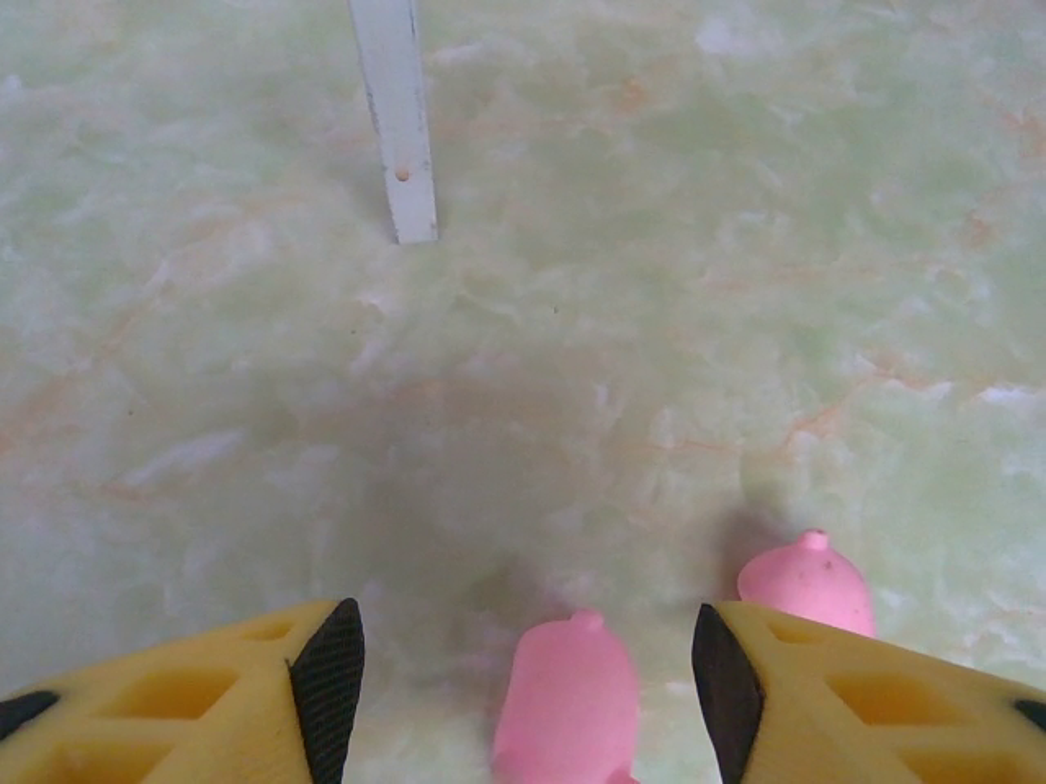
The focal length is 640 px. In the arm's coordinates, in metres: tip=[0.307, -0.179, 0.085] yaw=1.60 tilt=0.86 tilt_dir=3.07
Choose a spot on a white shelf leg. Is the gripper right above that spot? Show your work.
White shelf leg: at (386, 23)
Going straight down, the gripper lands at: (500, 602)
Offset right in the image ≈ -0.029 m
Offset up in the image ≈ 0.098 m
Image right, in the arm's axes = (cos(yaw), sin(yaw)) = (cos(1.60), sin(1.60)) = (-0.029, 1.000)
Image up, in the arm's axes = (-sin(yaw), cos(yaw)) = (-1.000, -0.029)
Move = offset right × image right + offset up × image up = -0.029 × (-0.029, 1.000) + 0.098 × (-1.000, -0.029) = (-0.097, -0.032) m
Goal = tip + move = (0.307, -0.179) + (-0.097, -0.032) = (0.210, -0.211) m
Length of the move = √((-0.097)² + (-0.032)²) = 0.102 m
Lined up (within 0.02 m)? 0.102 ≥ 0.02, so no
